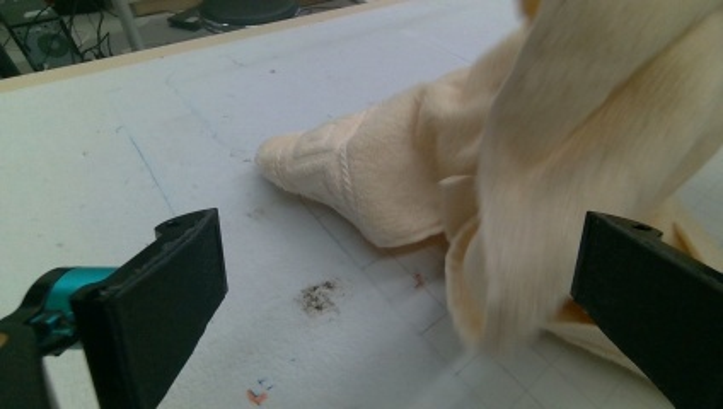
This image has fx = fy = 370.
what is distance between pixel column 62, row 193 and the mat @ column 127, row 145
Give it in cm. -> 5.6 centimeters
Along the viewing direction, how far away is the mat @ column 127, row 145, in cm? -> 27.8 centimeters
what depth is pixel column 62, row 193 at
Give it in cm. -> 24.0 centimeters
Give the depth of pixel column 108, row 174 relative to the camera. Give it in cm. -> 25.5 centimeters
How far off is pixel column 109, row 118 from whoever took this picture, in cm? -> 30.4 centimeters
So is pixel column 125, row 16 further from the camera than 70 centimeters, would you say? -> Yes
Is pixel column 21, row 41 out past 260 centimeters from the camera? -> No
